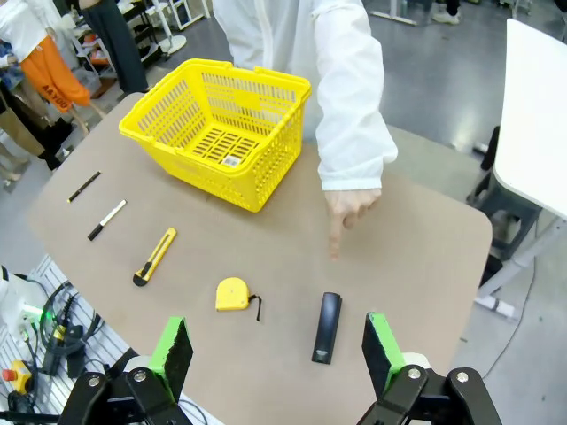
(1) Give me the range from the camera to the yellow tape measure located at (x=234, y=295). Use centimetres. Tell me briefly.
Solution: The yellow tape measure located at (x=234, y=295) is at a depth of 58.5cm.
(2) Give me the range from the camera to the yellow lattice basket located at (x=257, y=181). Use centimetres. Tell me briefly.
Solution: The yellow lattice basket located at (x=257, y=181) is at a depth of 55.9cm.
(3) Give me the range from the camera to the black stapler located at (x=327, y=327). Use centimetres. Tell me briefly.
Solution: The black stapler located at (x=327, y=327) is at a depth of 50.2cm.
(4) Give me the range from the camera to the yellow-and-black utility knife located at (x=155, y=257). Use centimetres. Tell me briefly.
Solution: The yellow-and-black utility knife located at (x=155, y=257) is at a depth of 66.3cm.
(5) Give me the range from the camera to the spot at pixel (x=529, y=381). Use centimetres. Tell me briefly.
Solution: The spot at pixel (x=529, y=381) is at a depth of 105.1cm.
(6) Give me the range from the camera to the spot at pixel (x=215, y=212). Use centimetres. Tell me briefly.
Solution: The spot at pixel (x=215, y=212) is at a depth of 71.1cm.
